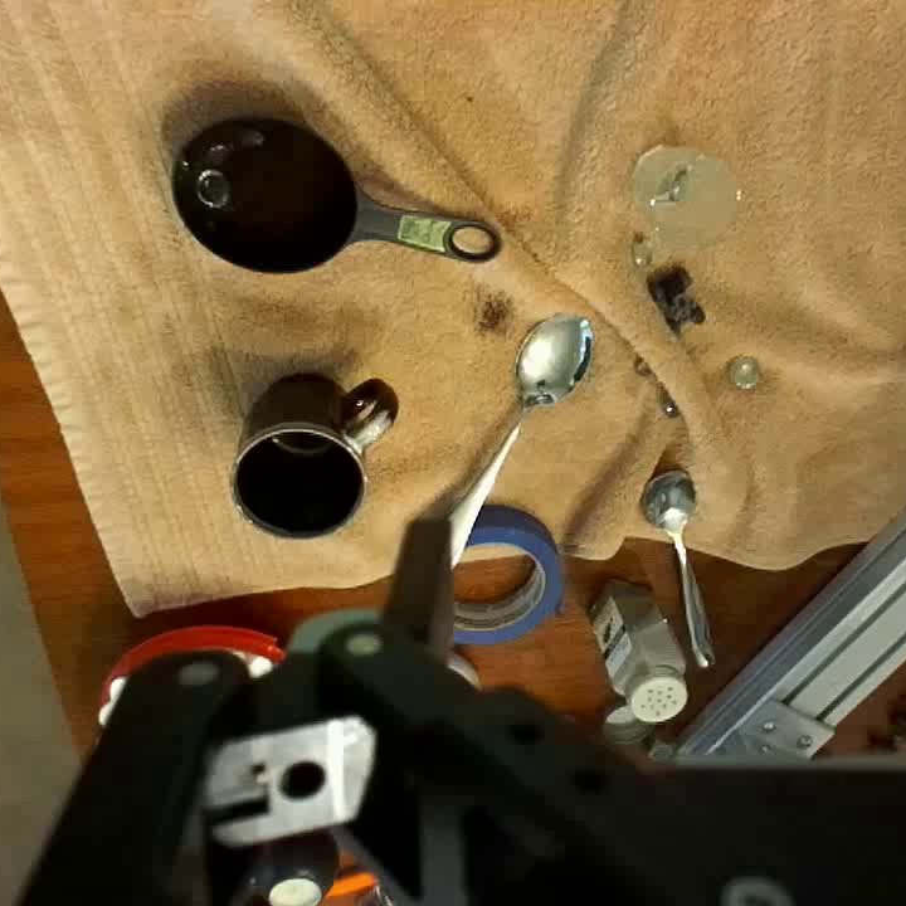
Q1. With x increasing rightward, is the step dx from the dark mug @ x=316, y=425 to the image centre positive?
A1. Yes.

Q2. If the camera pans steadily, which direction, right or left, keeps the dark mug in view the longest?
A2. Left.

